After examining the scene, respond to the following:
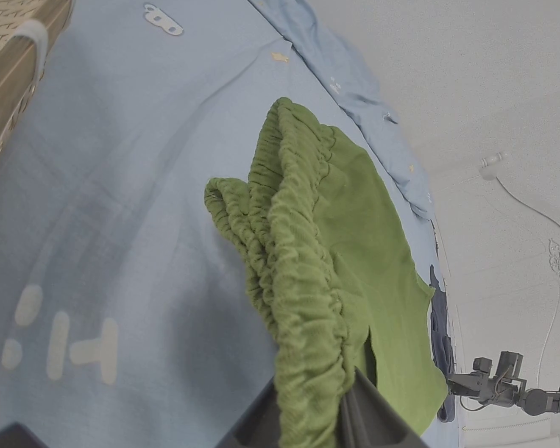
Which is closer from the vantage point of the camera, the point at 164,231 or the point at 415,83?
the point at 164,231

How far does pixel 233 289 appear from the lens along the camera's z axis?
0.128 metres

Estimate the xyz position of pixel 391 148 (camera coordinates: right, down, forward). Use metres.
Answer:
(0.301, -0.219, 0.552)

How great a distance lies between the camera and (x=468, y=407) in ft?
1.513

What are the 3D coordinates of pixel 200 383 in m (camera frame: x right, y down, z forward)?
(-0.043, 0.077, 0.091)

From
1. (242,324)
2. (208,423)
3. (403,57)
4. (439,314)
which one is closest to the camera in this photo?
(208,423)

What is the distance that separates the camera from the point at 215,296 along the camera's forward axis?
0.386 ft

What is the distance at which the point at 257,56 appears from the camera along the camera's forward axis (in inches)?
10.10

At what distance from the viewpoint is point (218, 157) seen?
15.6 centimetres

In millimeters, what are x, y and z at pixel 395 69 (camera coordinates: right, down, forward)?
(685, -1014, 1130)

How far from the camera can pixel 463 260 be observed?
791mm

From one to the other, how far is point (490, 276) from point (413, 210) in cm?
49.9

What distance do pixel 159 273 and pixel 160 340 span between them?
3.1cm

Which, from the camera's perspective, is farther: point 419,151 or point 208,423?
point 419,151

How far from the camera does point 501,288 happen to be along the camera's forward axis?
1.954ft

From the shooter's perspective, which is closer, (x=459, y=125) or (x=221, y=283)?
(x=221, y=283)

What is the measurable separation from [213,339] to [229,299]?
0.083 ft

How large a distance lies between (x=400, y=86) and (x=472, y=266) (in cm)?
121.4

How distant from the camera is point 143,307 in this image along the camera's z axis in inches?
3.53

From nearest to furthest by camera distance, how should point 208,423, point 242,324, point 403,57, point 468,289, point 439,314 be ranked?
point 208,423, point 242,324, point 439,314, point 468,289, point 403,57

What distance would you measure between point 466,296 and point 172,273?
1.078 m

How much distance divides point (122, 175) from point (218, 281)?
7.7 cm

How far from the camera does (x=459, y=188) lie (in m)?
0.974
